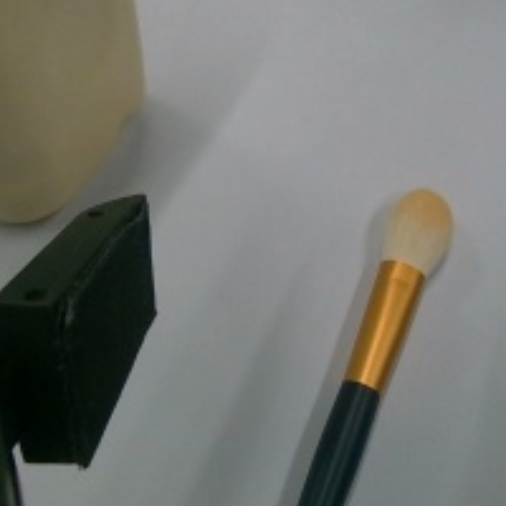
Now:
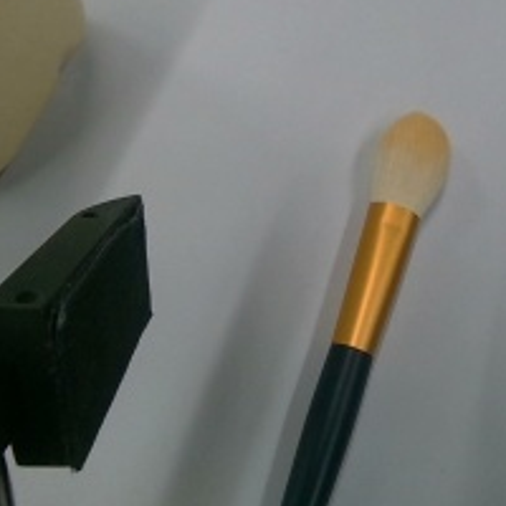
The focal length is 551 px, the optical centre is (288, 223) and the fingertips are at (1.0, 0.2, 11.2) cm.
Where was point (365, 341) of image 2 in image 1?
[374, 380]
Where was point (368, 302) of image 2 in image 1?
[377, 346]
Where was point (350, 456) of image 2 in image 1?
[358, 482]
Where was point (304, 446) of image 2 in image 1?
[315, 472]
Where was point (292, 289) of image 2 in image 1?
[307, 335]
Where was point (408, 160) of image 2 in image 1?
[416, 225]
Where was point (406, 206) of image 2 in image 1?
[413, 265]
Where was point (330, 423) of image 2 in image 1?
[339, 452]
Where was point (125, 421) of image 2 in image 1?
[143, 443]
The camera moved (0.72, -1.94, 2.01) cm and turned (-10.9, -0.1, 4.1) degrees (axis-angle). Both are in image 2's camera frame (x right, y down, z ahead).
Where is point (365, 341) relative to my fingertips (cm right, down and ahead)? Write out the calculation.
In image 1: (374, 380)
Lens distortion: small
Corrected for the turn = (374, 380) rotated by (10.9, 0.1, -4.1) degrees = (379, 265)
Parallax in y = 265 − 341 = -76 px
Pixels from centre = 265 − 223 = 42 px
Depth = (focal length × move down − pixels from centre × move ahead) ÷ parallax = (551 × (-1.94) − 42 × 2.01) ÷ (-76) = (-1068.94 − 84.42) ÷ (-76) = -1153.36 ÷ (-76) = 15.2 cm
Right of the camera = (x − centre x) × depth ÷ focal length = (365 − 288) × 15.2 ÷ 551 = 2.1 cm
Down from the camera = (y − centre y) × depth ÷ focal length = (341 − 223) × 15.2 ÷ 551 = 3.3 cm
Offset = (right, down, depth) − fingertips = (2.1, 3.3, 15.2) − (1.0, 0.2, 11.2) = (1.1, 3.1, 4.0) cm
Between the fingers? no
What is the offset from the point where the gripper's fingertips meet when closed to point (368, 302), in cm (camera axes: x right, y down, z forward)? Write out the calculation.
In image 1: (377, 346)
Lens distortion: small
Corrected for the turn = (377, 346) rotated by (10.9, 0.1, -4.1) degrees = (381, 233)
Parallax in y = 233 − 302 = -69 px
Pixels from centre = 233 − 223 = 10 px
Depth = (focal length × move down − pixels from centre × move ahead) ÷ parallax = (551 × (-1.94) − 10 × 2.01) ÷ (-69) = (-1068.94 − 20.1) ÷ (-69) = -1089.04 ÷ (-69) = 15.8 cm
Right of the camera = (x − centre x) × depth ÷ focal length = (368 − 288) × 15.8 ÷ 551 = 2.3 cm
Down from the camera = (y − centre y) × depth ÷ focal length = (302 − 223) × 15.8 ÷ 551 = 2.3 cm
Offset = (right, down, depth) − fingertips = (2.3, 2.3, 15.8) − (1.0, 0.2, 11.2) = (1.3, 2.1, 4.6) cm
Between the fingers? no
